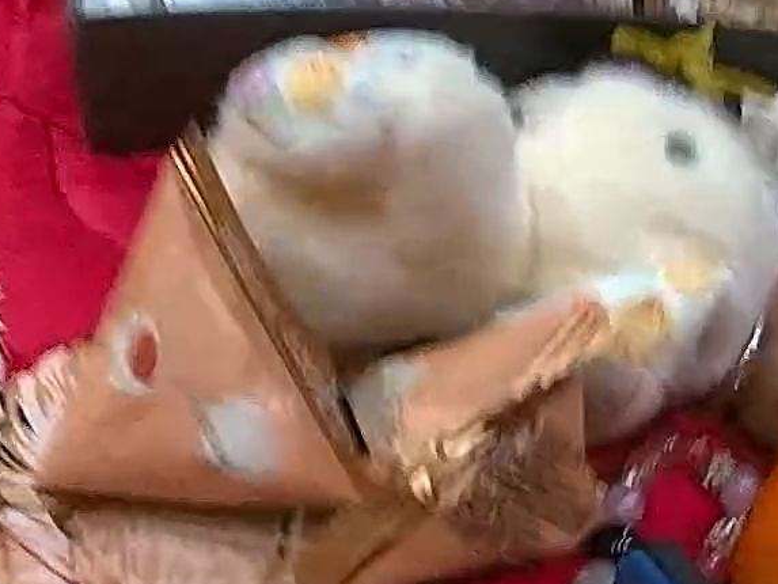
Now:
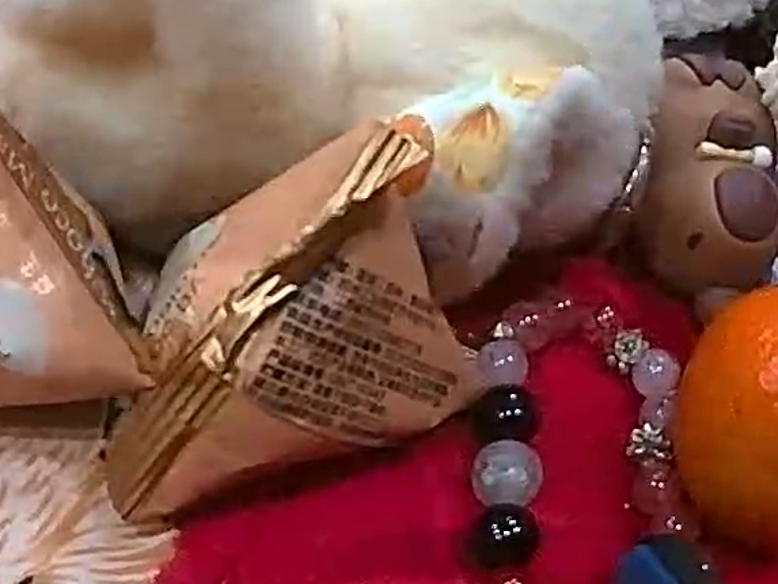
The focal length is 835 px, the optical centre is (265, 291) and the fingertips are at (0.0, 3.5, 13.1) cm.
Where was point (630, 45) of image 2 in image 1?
[761, 246]
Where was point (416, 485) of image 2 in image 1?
out of view
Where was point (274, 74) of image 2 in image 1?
[478, 241]
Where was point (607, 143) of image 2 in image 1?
[734, 330]
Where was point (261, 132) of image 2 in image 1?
[455, 288]
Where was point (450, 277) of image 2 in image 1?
[597, 429]
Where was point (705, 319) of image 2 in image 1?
[774, 464]
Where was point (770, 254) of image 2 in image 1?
out of view
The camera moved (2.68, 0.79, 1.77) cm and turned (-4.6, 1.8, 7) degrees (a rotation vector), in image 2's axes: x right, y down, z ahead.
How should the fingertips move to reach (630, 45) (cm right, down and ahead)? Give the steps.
Match in image 1: (761, 246)
Lens distortion: too large to triangulate
Depth by eye ≈ 11.1 cm
Right of the camera ≈ 5.4 cm
Down from the camera ≈ -3.6 cm
Offset = (right, down, depth) − fingertips = (5.4, -3.6, 11.1) − (0.0, 3.5, 13.1) = (5.4, -7.1, -2.0) cm
Between the fingers? no
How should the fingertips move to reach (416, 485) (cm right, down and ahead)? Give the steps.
Match in image 1: out of view, so can't triangulate
Depth by eye ≈ 11.6 cm
Right of the camera = (x − centre x) × depth ÷ focal length = (416 − 265) × 11.6 ÷ 835 = 2.1 cm
Down from the camera = (y − centre y) × depth ÷ focal length = (485 − 291) × 11.6 ÷ 835 = 2.7 cm
Offset = (right, down, depth) − fingertips = (2.1, 2.7, 11.6) − (0.0, 3.5, 13.1) = (2.1, -0.8, -1.5) cm
Between the fingers? maybe
